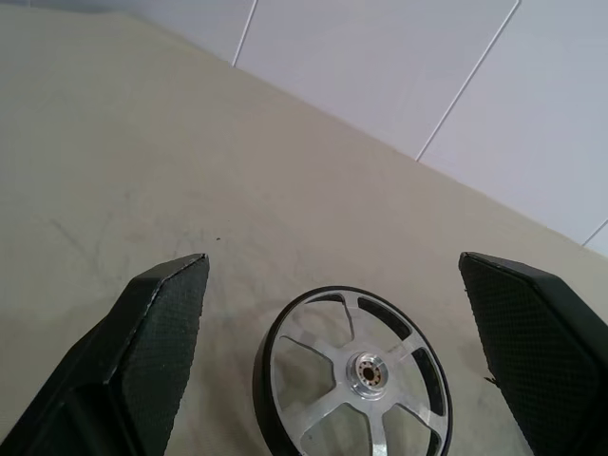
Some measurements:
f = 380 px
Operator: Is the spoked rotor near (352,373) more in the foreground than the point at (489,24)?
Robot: Yes.
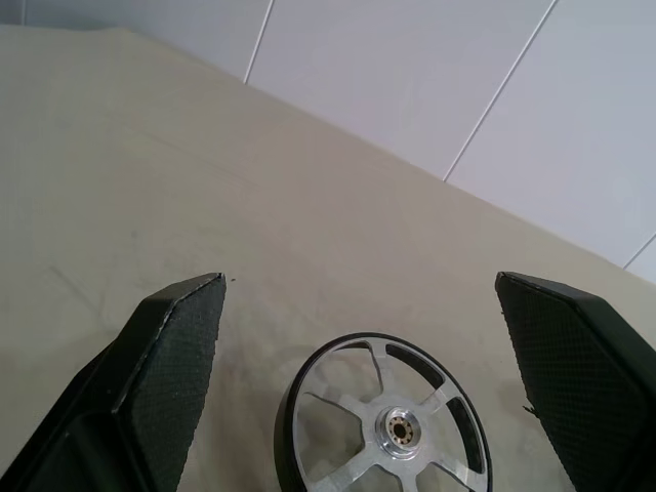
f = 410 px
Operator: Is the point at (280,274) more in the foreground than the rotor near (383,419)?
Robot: No.
